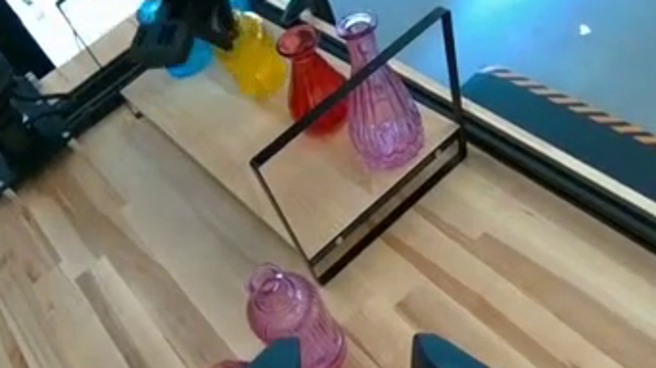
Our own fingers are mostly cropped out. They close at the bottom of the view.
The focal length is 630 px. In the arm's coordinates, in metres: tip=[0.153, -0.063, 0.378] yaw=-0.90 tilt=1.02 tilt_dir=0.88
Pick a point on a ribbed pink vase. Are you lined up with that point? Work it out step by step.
Ribbed pink vase: at (288, 313)
Where the gripper would land if lowered straight down: below the image
Gap right in the image ≈ -0.118 m
Gap up in the image ≈ 0.196 m
Image right, in the arm's axes = (cos(yaw), sin(yaw)) = (cos(-0.90), sin(-0.90)) = (0.622, -0.783)
Image up, in the arm's axes = (-sin(yaw), cos(yaw)) = (0.783, 0.622)
Move = gap right × image right + gap up × image up = -0.118 × (0.622, -0.783) + 0.196 × (0.783, 0.622) = (0.080, 0.214) m
Target = tip + move = (0.153, -0.063) + (0.080, 0.214) = (0.233, 0.151) m
Distance to move = √(0.080² + 0.214²) = 0.228 m
Lined up (within 0.02 m)? 0.228 ≥ 0.02, so no
